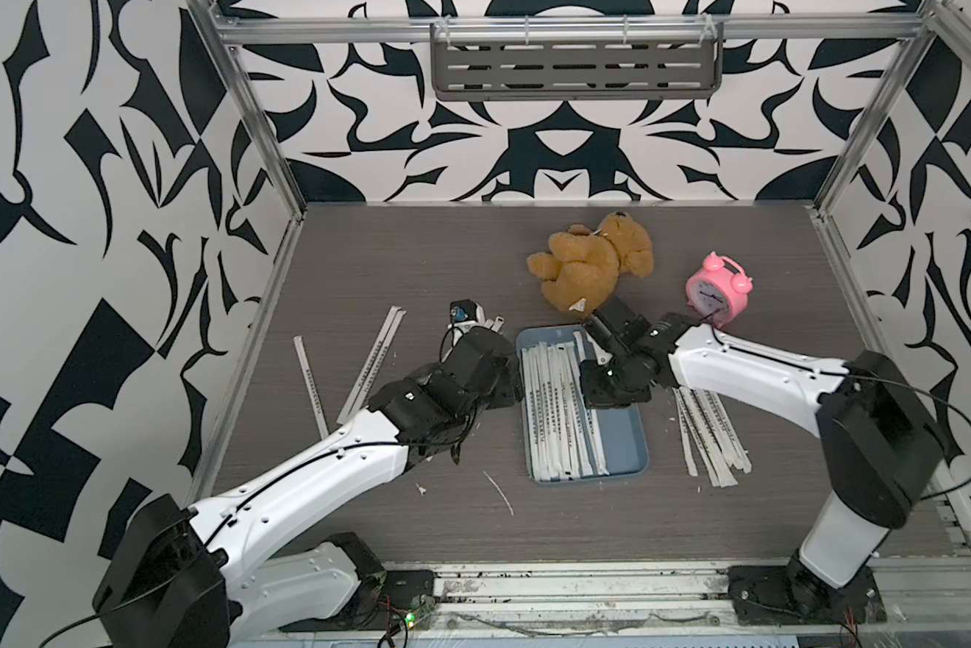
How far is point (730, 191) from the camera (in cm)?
126.2
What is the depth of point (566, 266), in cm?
98.8
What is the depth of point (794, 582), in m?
0.67
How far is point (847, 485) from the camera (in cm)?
49.2
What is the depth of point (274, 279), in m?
1.17
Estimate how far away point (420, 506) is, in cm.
84.6
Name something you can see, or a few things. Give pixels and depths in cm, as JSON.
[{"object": "lone wrapped straw", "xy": [300, 347], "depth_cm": 100.2}, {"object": "pink alarm clock", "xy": [718, 294], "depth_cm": 99.3}, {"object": "brown teddy bear", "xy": [580, 267], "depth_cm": 97.6}]
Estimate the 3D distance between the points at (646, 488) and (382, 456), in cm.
48.2
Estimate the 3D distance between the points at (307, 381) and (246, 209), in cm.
36.2
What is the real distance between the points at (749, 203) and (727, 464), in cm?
64.4
